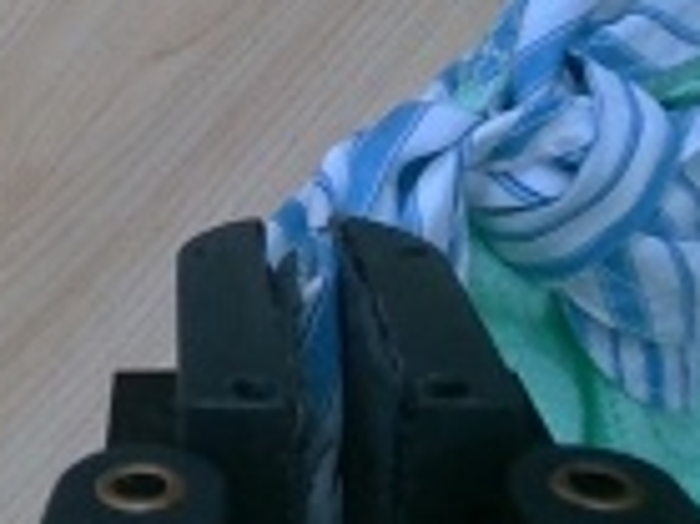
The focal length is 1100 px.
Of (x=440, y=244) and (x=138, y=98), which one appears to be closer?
(x=440, y=244)

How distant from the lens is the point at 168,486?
0.230 ft

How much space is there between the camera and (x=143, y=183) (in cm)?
24.6

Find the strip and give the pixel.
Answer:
(324,214)

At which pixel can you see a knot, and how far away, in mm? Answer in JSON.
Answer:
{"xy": [556, 138], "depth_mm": 106}

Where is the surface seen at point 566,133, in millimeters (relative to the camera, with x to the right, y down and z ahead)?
(20, -12, 106)

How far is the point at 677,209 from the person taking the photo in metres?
0.126

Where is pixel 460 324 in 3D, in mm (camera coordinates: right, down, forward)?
(8, 5, 85)

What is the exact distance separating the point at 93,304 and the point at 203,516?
17.2 cm

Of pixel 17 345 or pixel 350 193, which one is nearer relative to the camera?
pixel 350 193

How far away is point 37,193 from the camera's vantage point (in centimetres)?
24.4

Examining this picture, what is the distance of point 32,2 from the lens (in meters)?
0.266

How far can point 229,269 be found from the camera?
94 mm

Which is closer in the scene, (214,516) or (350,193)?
(214,516)

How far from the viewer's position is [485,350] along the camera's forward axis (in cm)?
8.2

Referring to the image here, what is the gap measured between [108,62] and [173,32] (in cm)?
1.8

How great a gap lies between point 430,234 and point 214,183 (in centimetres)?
15.3

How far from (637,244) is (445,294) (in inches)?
1.64

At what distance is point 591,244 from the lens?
0.393 ft
